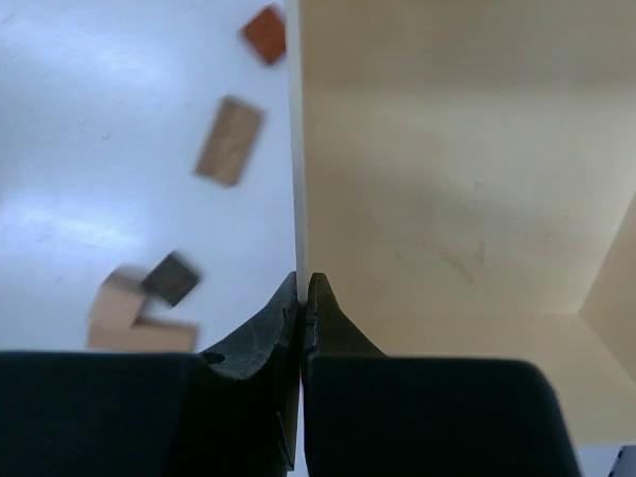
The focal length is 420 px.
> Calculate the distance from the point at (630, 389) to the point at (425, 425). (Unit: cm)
20.2 cm
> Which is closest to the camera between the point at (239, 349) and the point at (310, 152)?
the point at (239, 349)
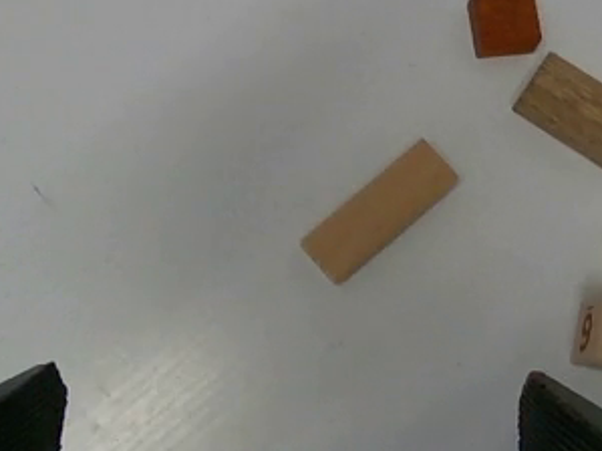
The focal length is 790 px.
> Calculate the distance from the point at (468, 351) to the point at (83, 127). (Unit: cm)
21.0 cm
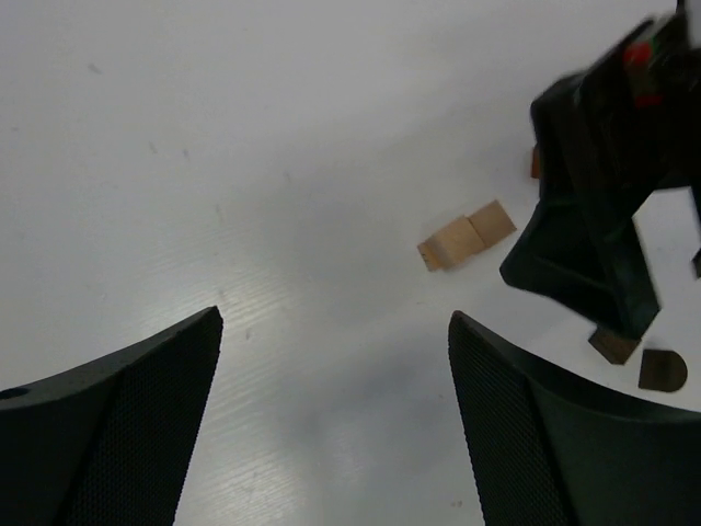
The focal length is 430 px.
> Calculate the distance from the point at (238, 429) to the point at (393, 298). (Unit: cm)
16.0 cm
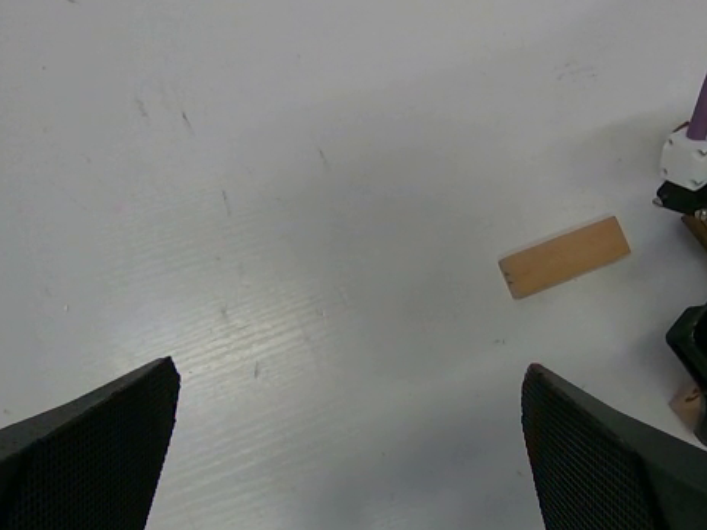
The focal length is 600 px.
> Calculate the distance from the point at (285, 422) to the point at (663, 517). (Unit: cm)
28.4 cm
